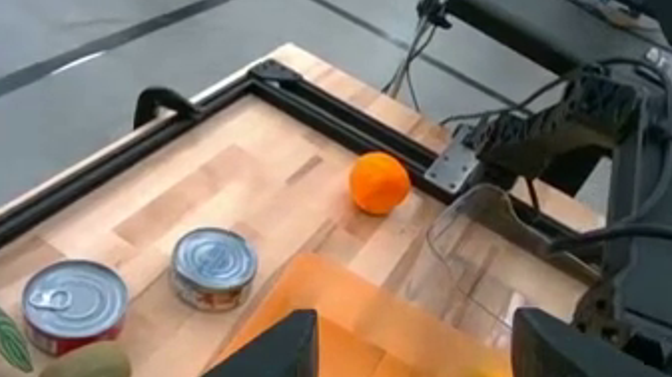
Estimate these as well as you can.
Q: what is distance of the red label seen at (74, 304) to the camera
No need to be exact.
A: 56 centimeters
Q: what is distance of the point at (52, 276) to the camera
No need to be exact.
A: 58 centimeters
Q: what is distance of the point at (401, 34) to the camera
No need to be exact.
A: 327 centimeters
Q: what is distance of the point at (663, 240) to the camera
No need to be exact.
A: 40 centimeters
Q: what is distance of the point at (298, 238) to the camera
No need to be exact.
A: 75 centimeters
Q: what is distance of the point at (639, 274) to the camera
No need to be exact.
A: 37 centimeters
